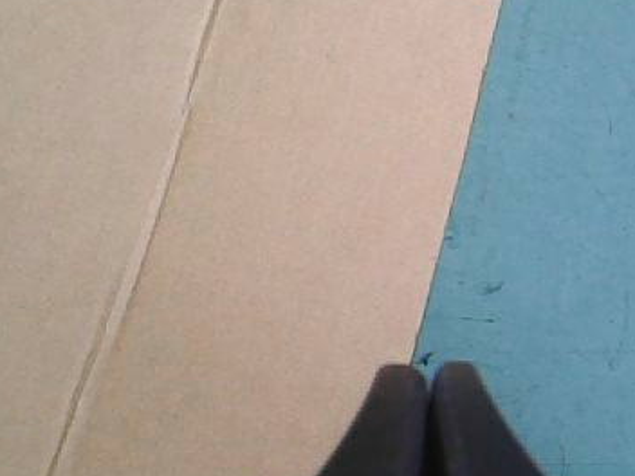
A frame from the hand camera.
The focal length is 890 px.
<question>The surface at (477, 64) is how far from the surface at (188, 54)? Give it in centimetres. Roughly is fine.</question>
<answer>~10 cm</answer>
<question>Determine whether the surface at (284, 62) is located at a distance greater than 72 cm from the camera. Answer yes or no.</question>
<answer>no</answer>
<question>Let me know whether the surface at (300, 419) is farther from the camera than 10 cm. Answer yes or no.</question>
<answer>yes</answer>
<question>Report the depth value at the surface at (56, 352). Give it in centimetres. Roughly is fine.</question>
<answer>~30 cm</answer>
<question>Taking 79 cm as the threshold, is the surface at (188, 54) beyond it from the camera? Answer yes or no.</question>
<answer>no</answer>
